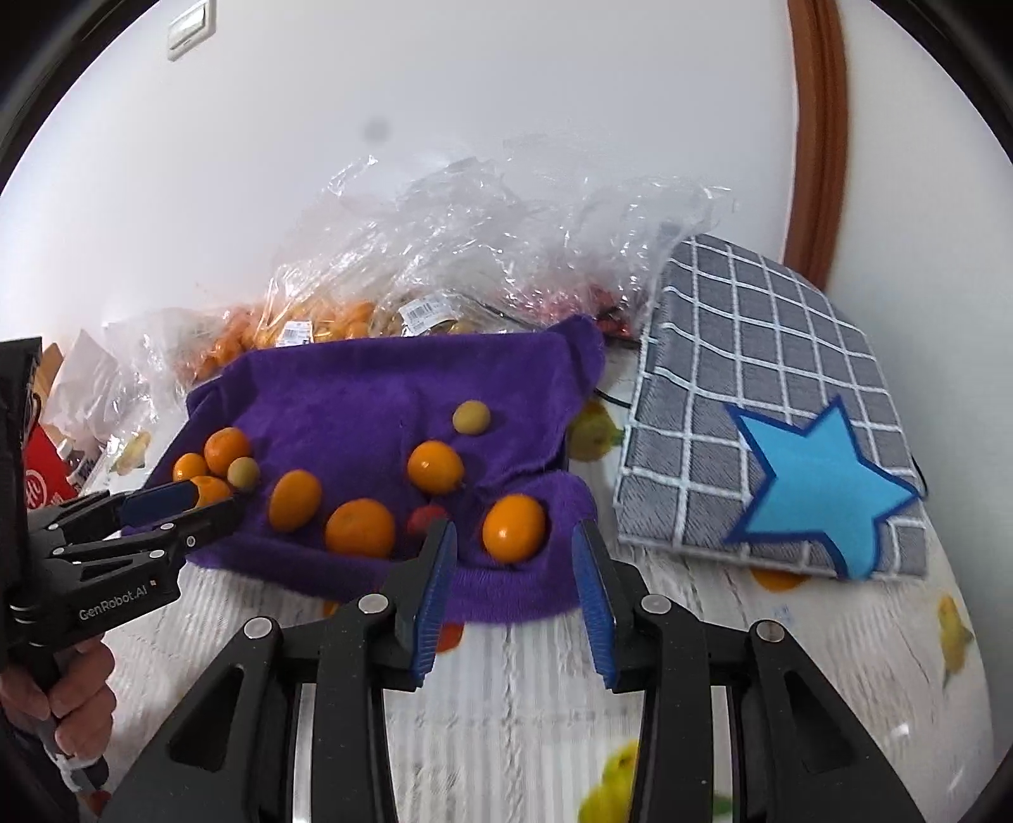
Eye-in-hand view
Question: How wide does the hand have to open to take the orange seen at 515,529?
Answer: Approximately 33 mm.

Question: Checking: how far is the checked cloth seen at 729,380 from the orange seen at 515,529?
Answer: Best guess: 196 mm.

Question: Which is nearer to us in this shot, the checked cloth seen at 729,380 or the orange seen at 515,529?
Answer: Pretty sure it's the orange.

